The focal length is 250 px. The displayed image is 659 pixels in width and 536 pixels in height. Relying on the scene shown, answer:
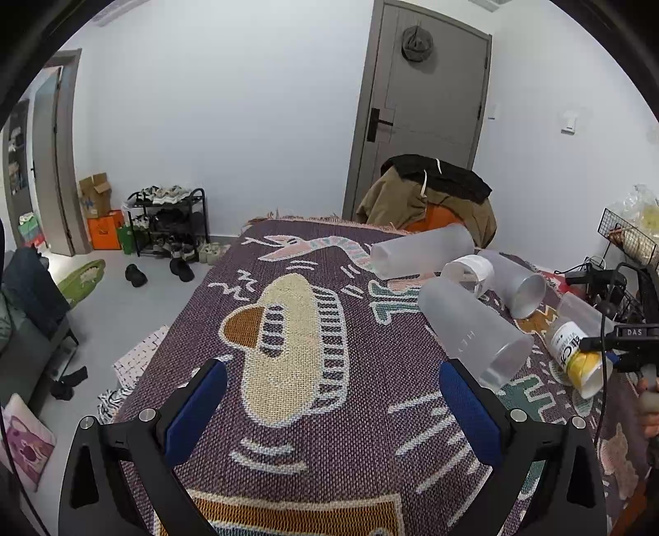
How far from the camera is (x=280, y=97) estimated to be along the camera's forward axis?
1244 millimetres

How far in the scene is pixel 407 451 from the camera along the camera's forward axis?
17.1 cm

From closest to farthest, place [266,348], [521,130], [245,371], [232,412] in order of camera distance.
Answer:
[232,412]
[245,371]
[266,348]
[521,130]

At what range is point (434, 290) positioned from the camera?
29.4 cm

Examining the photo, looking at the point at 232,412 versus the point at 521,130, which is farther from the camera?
the point at 521,130

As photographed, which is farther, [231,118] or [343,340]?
[231,118]

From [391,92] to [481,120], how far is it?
674 mm

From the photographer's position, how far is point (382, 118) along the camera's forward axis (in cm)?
132.3

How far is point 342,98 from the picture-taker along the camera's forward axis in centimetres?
126.2

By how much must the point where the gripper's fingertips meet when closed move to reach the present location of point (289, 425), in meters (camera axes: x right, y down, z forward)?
(-0.034, 0.079, 0.053)

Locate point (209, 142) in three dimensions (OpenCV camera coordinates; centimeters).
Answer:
(-82.6, -97.9, 137.7)

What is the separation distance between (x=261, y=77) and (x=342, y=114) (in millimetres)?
597

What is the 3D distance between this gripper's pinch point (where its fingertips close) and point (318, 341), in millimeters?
137

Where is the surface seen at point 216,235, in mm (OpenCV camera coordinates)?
(-890, -393, 1787)

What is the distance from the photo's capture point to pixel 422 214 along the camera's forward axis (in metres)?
1.01

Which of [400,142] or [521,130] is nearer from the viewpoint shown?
[521,130]

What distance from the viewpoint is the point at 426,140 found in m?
1.40

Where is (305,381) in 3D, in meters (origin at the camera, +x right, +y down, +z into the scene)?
(-0.024, 0.087, 0.221)

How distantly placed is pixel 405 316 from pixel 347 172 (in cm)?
147.0

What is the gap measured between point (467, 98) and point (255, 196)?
65.24 inches

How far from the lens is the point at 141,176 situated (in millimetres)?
1445

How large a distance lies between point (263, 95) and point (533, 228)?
1.73 meters

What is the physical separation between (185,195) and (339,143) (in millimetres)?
1071

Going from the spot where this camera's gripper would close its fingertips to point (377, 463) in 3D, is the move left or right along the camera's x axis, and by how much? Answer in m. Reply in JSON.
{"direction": "right", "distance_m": 0.037}

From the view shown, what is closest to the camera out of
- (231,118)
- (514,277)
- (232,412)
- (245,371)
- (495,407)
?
(495,407)

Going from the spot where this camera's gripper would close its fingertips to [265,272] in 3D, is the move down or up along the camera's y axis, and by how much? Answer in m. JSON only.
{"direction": "up", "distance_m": 0.055}

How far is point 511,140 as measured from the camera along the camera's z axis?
1.01m
